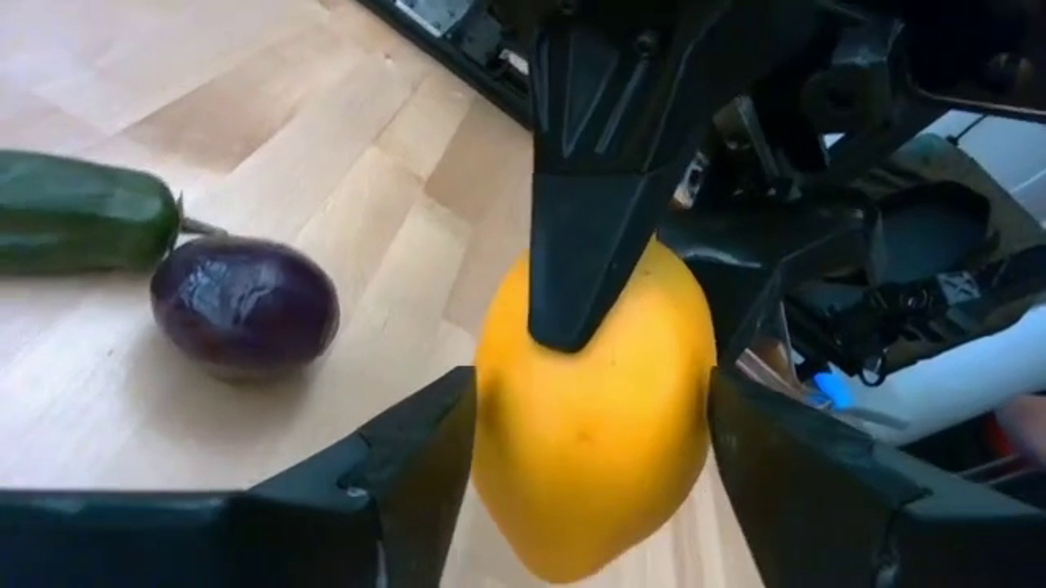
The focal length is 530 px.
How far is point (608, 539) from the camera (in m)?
0.108
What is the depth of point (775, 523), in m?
0.072
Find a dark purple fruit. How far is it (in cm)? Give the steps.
Pixel: (245, 306)
Edge pixels: (245, 237), (245, 379)
Size in the image = 379 - 237 = 142 px
True size ~ 5.5 cm
Depth = focal length * true size / size in the image = 530 * 5.5 / 142 = 20.5 cm
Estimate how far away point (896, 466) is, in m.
0.066
